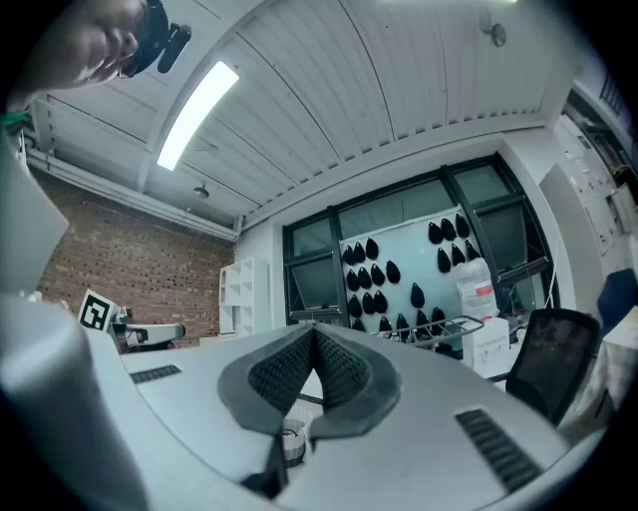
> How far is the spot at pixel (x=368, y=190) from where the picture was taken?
Approximately 78 in.
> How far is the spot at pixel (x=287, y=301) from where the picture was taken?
Approximately 88 in.
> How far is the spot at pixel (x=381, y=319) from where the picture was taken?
Approximately 63 in.
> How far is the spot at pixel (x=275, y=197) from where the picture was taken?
Approximately 94 in.
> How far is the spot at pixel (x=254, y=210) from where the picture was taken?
Approximately 104 in.
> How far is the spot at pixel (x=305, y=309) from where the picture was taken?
Approximately 95 in.
